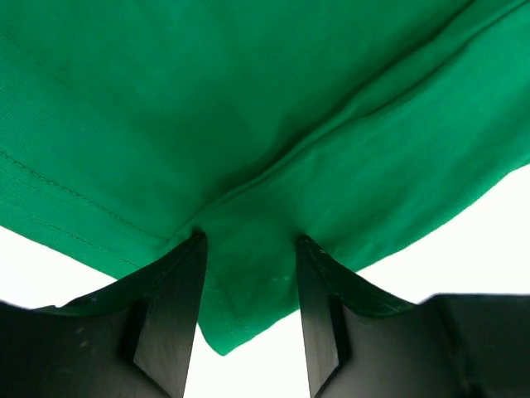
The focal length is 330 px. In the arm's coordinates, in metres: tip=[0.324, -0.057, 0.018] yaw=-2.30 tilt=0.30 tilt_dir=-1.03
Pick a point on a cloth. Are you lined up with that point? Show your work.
Cloth: at (349, 123)
Where the gripper would land: (249, 241)
Gap right in the picture ≈ 0.038 m
Gap up in the picture ≈ 0.055 m
Picture right, in the arm's axes = (cos(yaw), sin(yaw)) = (cos(-2.30), sin(-2.30)) = (-0.666, -0.746)
Picture up, in the arm's axes = (-sin(yaw), cos(yaw)) = (0.746, -0.666)
Move = gap right · picture right + gap up · picture up = 0.038 · (-0.666, -0.746) + 0.055 · (0.746, -0.666) = (0.016, -0.065) m
Goal = tip + move = (0.324, -0.057) + (0.016, -0.065) = (0.340, -0.122) m
Length of the move = √(0.016² + (-0.065)²) = 0.067 m
Lined up (within 0.02 m)? 0.067 ≥ 0.02, so no
